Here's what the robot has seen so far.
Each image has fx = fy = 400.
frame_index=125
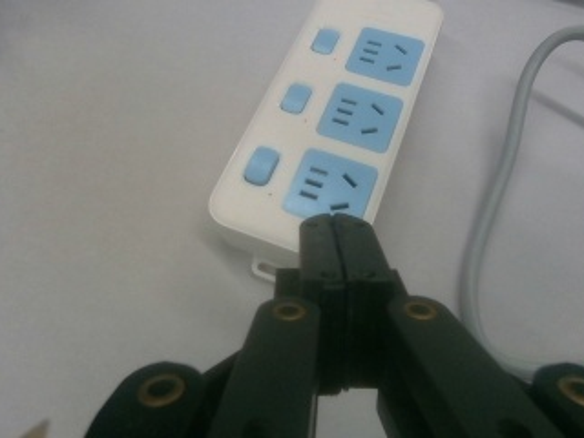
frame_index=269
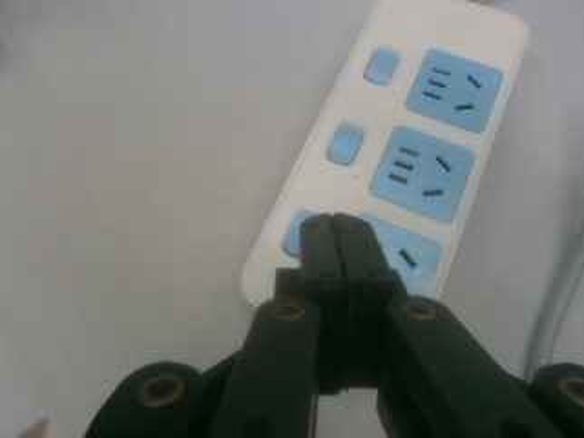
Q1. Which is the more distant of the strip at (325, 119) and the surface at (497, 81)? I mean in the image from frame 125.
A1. the surface at (497, 81)

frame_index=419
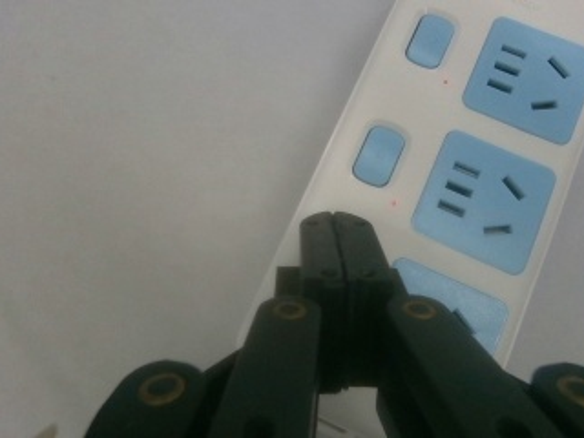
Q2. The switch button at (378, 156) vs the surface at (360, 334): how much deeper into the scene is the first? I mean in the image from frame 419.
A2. 3.8 centimetres

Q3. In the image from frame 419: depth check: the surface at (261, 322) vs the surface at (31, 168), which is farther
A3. the surface at (31, 168)

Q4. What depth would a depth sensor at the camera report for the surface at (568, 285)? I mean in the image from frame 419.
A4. 13.7 centimetres

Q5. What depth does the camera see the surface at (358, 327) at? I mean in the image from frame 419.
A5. 7.9 centimetres

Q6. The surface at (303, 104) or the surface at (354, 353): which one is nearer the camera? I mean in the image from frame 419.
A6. the surface at (354, 353)

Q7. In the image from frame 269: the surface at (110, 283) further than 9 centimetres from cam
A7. yep

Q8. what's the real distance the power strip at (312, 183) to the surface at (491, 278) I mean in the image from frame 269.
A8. 8.9 centimetres

